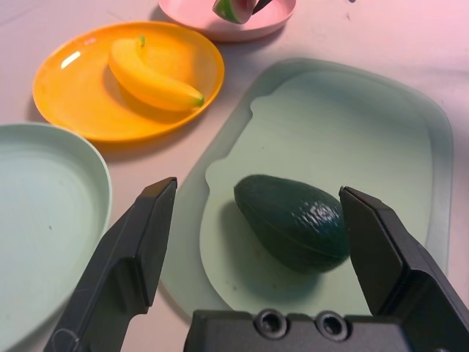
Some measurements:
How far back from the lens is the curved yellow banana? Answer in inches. 11.4 inches
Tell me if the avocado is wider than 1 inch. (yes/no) yes
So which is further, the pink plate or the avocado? the pink plate
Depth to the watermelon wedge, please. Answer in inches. 13.5 inches
